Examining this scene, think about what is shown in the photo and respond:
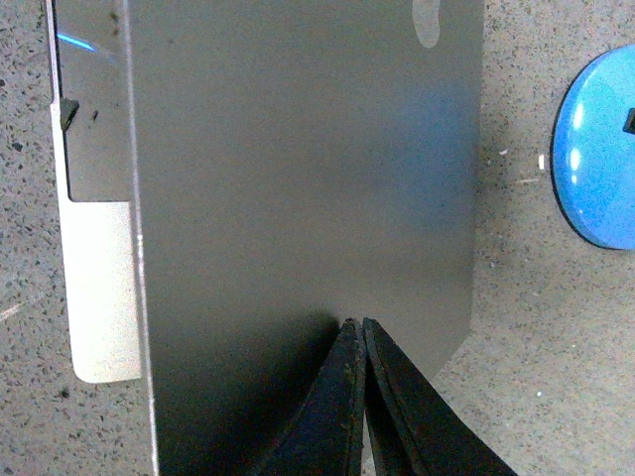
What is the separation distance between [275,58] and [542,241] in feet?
0.805

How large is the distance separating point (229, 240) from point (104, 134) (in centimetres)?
13.0

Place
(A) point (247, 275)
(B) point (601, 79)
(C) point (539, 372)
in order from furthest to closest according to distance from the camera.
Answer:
1. (C) point (539, 372)
2. (B) point (601, 79)
3. (A) point (247, 275)

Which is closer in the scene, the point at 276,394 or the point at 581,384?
the point at 276,394

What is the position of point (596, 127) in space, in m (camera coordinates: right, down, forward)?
(0.173, -0.072, 0.243)

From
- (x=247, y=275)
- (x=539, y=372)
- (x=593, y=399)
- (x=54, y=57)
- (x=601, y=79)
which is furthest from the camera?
(x=593, y=399)

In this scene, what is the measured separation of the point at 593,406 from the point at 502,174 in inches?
7.83

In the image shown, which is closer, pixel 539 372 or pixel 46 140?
pixel 46 140

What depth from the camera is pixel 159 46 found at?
0.200 ft

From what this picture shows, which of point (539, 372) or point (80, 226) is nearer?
point (80, 226)

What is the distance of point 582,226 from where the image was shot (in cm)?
26.4

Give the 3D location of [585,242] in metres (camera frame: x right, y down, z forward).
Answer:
(0.189, 0.000, 0.277)

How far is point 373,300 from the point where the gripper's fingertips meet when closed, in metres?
0.020

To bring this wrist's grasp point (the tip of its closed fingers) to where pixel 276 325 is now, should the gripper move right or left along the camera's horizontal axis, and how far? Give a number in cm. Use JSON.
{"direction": "left", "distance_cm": 1.7}

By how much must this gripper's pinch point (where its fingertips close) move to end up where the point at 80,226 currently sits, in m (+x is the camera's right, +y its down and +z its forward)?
(-0.111, -0.030, 0.070)

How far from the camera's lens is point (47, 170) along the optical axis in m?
0.166

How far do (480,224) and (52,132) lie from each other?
0.230 m

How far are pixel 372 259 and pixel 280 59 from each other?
0.059 m

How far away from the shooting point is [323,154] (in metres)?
0.094

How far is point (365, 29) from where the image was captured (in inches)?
4.09

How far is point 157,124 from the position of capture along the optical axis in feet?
0.201

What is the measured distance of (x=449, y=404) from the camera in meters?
0.254

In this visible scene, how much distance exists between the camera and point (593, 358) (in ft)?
0.957

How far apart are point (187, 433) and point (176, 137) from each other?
0.166 feet

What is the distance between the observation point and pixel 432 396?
0.235 ft

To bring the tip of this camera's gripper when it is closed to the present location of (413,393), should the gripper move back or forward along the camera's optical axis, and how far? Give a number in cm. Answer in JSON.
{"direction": "back", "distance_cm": 2.8}

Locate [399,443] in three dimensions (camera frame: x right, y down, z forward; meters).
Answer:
(0.014, 0.035, 0.069)
